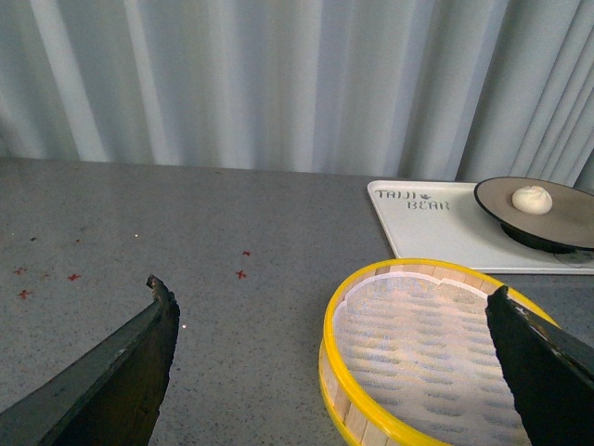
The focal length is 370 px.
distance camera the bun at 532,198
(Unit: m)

0.593 metres

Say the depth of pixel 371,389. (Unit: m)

0.326 metres

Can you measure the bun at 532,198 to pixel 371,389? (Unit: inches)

17.9 inches

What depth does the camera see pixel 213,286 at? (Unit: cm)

46.1 centimetres

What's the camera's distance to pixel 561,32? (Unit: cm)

60.2 centimetres

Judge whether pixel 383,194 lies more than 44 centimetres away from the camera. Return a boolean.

true

